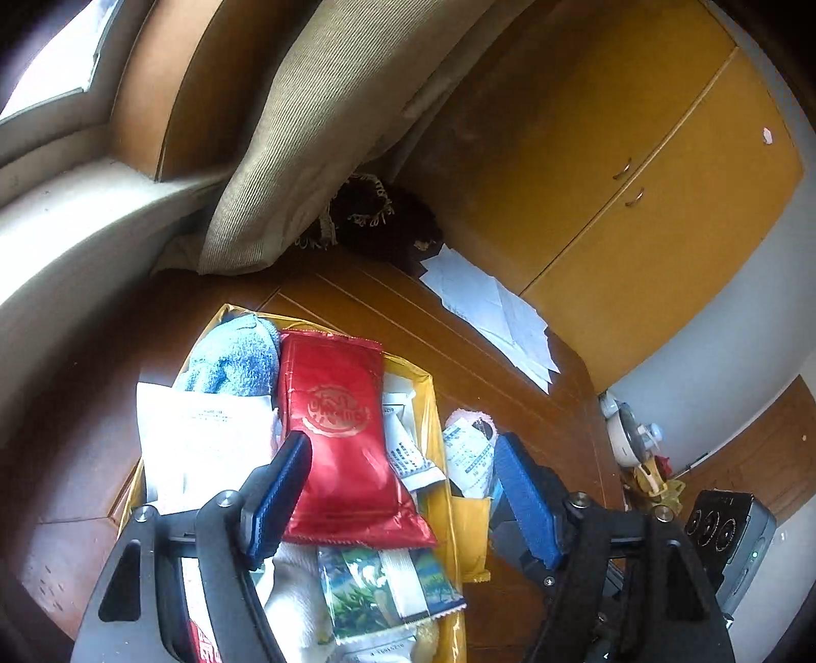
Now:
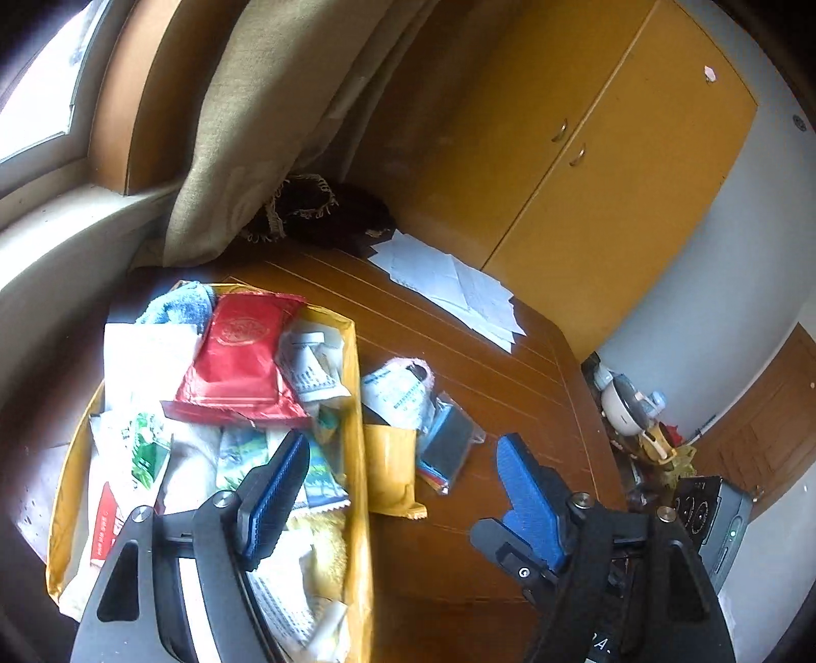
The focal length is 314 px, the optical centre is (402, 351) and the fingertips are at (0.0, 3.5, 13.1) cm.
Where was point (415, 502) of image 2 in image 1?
[483, 569]
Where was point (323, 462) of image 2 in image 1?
[439, 569]
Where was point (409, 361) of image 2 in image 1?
[475, 416]
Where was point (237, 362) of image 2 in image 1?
[344, 464]
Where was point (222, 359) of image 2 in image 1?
[321, 457]
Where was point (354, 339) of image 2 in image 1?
[433, 398]
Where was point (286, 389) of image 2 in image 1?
[406, 500]
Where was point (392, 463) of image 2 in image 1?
[469, 537]
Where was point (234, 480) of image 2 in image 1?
[345, 595]
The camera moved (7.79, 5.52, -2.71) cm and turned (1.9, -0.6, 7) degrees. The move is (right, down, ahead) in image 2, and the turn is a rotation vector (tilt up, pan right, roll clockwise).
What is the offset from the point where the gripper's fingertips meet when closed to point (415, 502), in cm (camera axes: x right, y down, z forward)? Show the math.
Match in image 1: (483, 569)
Lens distortion: too large to triangulate
Depth ≈ 22.5 cm
Right of the camera ≈ 1.0 cm
Down from the camera ≈ 11.8 cm
Offset = (right, down, depth) − fingertips = (1.0, 11.8, 22.5) − (0.0, 3.5, 13.1) = (1.0, 8.3, 9.4) cm
Would closing now pinch that exact spot? no
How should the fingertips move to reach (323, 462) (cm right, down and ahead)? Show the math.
Match in image 1: (439, 569)
Lens distortion: too large to triangulate
Depth ≈ 15.9 cm
Right of the camera ≈ -4.3 cm
Down from the camera ≈ 6.0 cm
Offset = (right, down, depth) − fingertips = (-4.3, 6.0, 15.9) − (0.0, 3.5, 13.1) = (-4.3, 2.5, 2.8) cm
Would closing now pinch that exact spot? no
